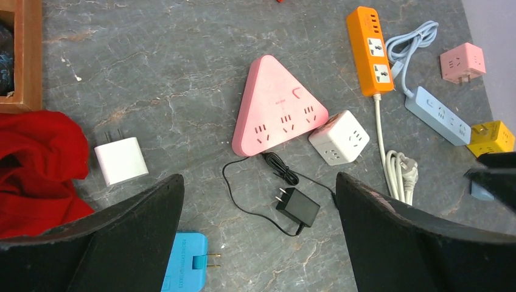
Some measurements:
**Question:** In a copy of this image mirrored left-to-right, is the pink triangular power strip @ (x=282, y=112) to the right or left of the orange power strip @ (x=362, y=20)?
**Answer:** right

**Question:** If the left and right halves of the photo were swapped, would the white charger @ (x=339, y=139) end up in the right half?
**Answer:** no

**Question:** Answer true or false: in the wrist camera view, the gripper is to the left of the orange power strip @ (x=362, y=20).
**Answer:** true

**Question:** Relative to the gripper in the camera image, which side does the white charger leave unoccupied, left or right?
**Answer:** left

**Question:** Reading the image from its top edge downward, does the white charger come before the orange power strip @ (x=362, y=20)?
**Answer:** no

